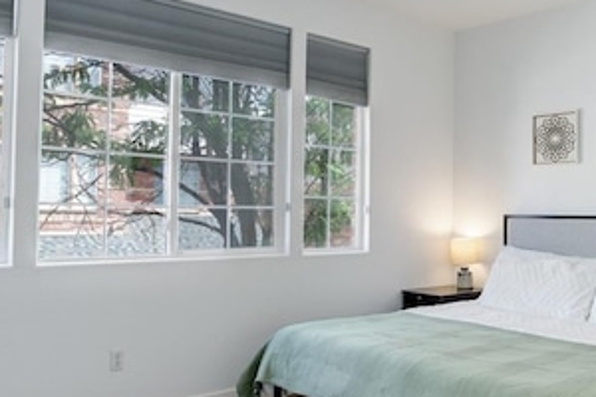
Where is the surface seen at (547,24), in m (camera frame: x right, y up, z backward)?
(1.87, 1.31, -4.57)

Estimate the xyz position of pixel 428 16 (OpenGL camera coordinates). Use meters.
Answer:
(1.04, 1.44, -4.97)

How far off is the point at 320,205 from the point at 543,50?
2.03 meters

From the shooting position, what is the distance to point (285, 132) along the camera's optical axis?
14.5ft

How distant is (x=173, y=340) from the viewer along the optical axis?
3.92 m

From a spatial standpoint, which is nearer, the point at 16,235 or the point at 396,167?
the point at 16,235

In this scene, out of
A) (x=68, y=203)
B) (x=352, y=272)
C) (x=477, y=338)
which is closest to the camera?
(x=477, y=338)

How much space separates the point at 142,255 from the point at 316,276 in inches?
46.3

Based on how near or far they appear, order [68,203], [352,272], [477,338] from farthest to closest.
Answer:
[352,272]
[68,203]
[477,338]

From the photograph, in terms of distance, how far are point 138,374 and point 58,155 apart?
127 centimetres

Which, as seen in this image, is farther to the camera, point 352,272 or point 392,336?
point 352,272

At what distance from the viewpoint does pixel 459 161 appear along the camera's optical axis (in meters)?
5.23

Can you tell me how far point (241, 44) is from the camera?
4.20 m

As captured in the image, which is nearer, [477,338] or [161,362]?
[477,338]

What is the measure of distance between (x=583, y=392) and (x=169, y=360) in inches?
96.7

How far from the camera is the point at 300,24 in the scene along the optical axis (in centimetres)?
442

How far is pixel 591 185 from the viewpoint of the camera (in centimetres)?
425

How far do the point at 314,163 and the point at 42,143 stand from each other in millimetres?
1724

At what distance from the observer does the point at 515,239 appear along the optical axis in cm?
468

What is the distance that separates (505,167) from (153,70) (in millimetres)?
2656

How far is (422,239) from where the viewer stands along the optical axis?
5.07 meters

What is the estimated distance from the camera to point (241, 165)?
4271 millimetres

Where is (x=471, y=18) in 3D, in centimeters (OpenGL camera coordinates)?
(138, 143, -493)
